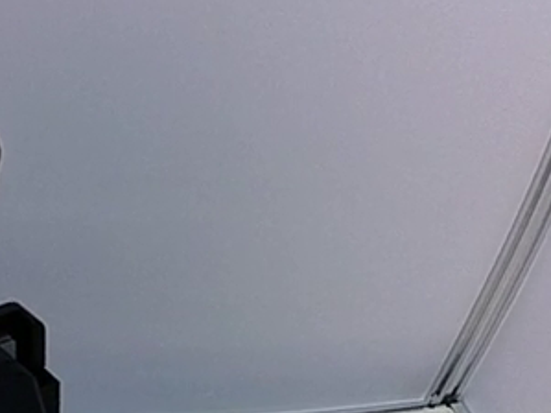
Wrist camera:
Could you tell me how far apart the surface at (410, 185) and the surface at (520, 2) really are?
about 0.221 metres

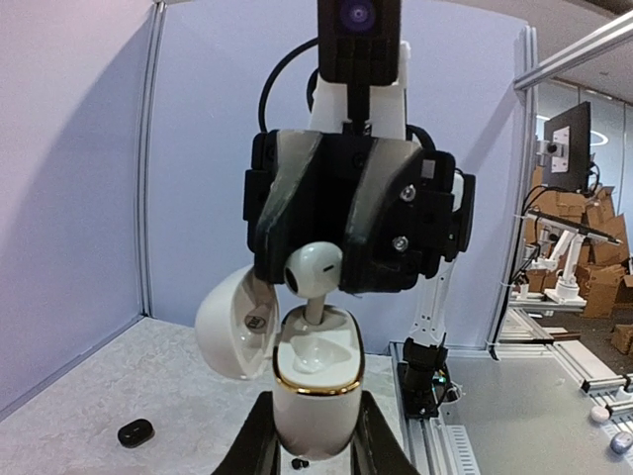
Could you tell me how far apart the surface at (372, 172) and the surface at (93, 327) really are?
about 0.877 metres

